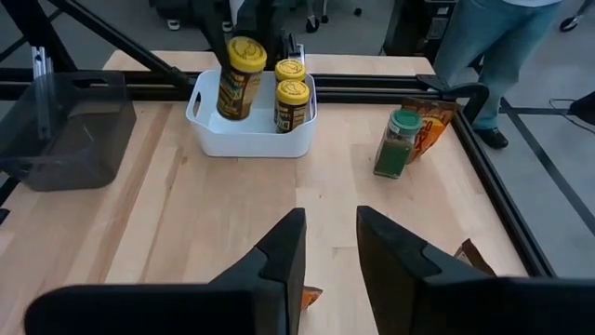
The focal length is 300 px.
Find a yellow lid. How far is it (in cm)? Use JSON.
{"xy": [246, 51], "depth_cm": 35.2}
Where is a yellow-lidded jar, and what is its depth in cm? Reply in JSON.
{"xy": [240, 79], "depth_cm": 36.6}
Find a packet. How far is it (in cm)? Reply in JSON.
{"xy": [437, 112], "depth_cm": 43.5}
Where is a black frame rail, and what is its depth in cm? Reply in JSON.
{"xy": [162, 84], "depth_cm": 59.9}
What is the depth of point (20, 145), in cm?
43.3
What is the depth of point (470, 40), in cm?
131.6
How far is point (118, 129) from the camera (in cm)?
47.4
